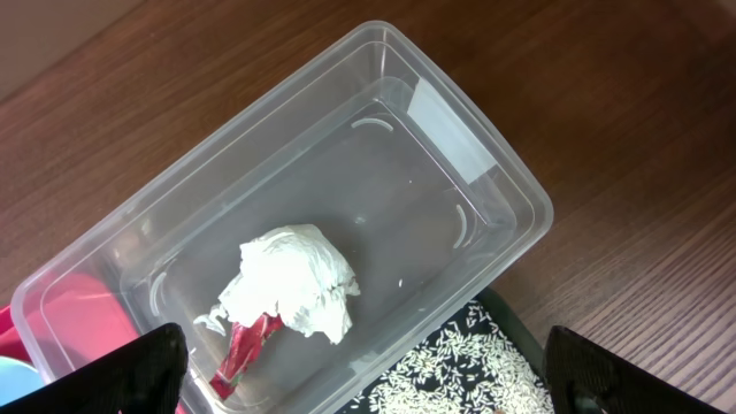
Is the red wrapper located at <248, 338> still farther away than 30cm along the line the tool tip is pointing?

No.

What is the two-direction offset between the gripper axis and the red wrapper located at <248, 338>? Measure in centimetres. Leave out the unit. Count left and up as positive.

[+9.4, -15.1]

